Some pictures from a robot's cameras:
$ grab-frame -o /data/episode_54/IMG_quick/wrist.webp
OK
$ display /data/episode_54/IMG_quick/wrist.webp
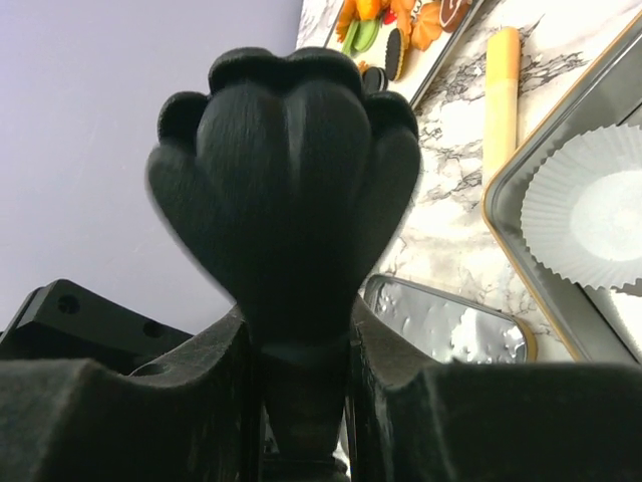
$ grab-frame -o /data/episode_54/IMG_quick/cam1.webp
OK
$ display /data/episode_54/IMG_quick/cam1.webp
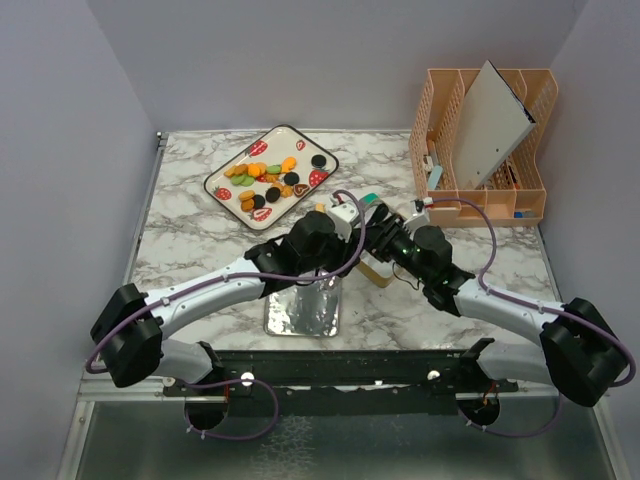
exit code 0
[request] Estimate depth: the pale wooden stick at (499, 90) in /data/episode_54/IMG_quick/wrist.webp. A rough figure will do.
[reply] About 28 cm from the camera.
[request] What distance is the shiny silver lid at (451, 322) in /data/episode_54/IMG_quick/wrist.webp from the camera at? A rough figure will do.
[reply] The depth is 31 cm.
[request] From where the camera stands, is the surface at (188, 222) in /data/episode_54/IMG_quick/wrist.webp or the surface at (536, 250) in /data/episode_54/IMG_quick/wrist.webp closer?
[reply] Should be the surface at (188, 222) in /data/episode_54/IMG_quick/wrist.webp.
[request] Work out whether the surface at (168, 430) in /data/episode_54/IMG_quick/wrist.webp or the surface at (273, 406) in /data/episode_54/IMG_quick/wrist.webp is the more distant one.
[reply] My answer is the surface at (273, 406) in /data/episode_54/IMG_quick/wrist.webp.
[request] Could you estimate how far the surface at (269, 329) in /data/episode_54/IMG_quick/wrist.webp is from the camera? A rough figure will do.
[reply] Maybe 9 cm.
